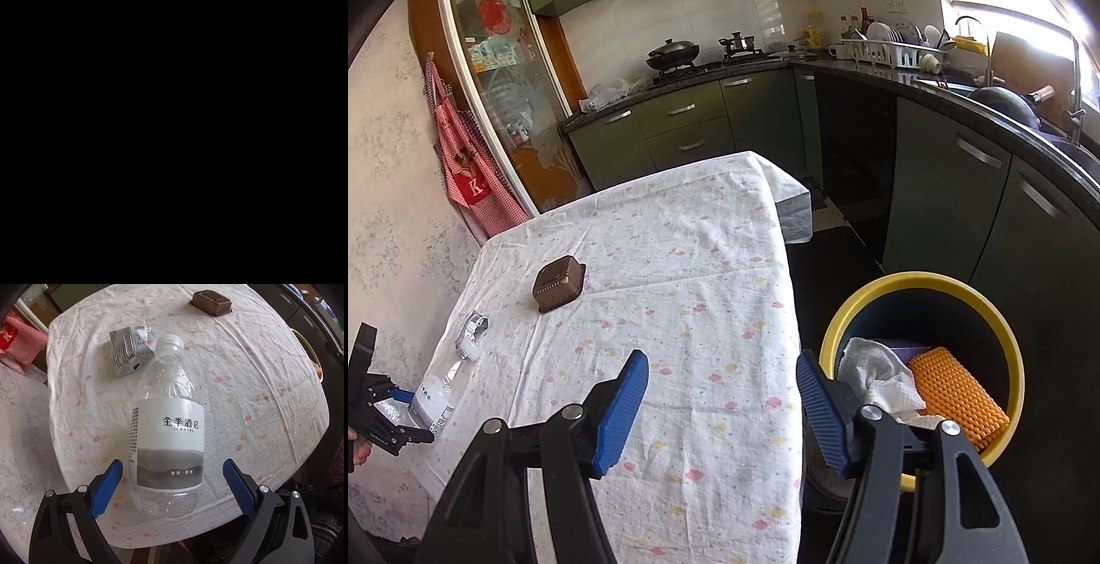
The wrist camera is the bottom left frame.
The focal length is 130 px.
**Straight-line distance, the white-and-grey label @ (166,443) to the floral-print tablecloth @ (247,387)?**
About 13.8 centimetres, straight-line.

**Tell me how far into the scene the crumpled grey carton @ (127,351) sits, measured from the camera.**
That's 12.8 centimetres.

**Tell me the width of the white-and-grey label @ (166,443) in the real world.**
My estimate is 5.8 centimetres.

